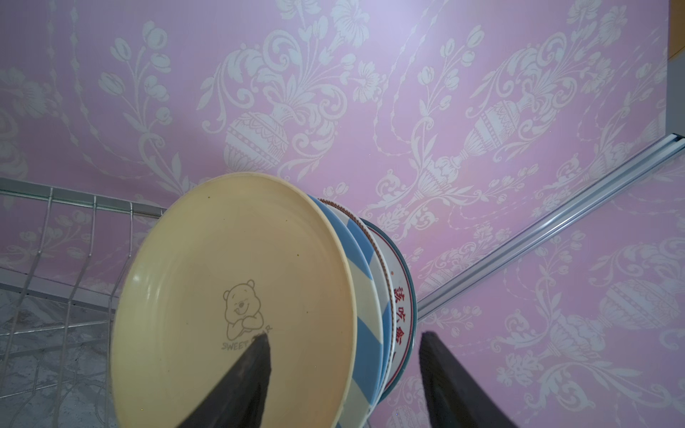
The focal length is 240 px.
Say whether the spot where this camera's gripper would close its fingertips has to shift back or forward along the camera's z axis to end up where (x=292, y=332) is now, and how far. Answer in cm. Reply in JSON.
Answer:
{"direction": "forward", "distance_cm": 8.0}

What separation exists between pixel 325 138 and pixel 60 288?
1.632 feet

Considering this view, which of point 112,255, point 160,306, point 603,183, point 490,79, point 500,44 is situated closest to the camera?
point 160,306

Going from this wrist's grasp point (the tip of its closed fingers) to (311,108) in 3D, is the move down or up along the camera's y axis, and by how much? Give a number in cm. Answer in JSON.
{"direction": "up", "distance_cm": 18.3}

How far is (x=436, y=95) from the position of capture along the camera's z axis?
362 millimetres

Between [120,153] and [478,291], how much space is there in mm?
776

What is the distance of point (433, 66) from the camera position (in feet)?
1.111

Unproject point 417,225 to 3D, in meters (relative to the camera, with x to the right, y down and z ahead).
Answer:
(0.157, 0.033, 0.515)

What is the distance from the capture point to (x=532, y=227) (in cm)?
58.5

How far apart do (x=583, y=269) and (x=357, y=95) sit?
591mm

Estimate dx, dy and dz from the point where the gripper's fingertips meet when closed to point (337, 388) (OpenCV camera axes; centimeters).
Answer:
(-0.3, 5.1, 5.1)

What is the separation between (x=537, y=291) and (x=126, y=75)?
81.2 cm

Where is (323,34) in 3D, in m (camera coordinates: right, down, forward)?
(-0.025, -0.199, 0.293)

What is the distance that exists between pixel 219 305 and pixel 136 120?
0.264 metres

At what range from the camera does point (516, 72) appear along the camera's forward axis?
0.367m

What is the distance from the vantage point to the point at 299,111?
337 millimetres

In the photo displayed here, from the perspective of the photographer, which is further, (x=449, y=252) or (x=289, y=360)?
(x=449, y=252)

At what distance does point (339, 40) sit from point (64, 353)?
1.880ft

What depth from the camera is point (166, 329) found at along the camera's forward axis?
195 mm

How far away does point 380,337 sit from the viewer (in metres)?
0.157

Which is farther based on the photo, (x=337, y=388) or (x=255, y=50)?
(x=255, y=50)

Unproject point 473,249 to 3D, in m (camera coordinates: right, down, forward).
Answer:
(0.323, 0.094, 0.603)

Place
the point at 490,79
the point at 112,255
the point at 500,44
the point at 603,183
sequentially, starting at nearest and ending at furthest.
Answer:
the point at 500,44 < the point at 490,79 < the point at 112,255 < the point at 603,183

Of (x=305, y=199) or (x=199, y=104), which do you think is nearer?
(x=305, y=199)

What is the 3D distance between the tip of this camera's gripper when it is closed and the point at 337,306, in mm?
65

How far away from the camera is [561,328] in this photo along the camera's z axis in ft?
1.636

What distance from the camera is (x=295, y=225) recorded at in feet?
0.591
